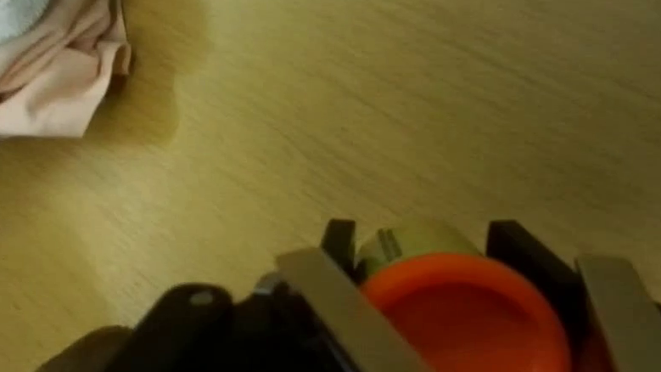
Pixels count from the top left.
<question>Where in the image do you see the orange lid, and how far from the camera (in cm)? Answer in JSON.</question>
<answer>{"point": [468, 324], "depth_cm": 13.1}</answer>
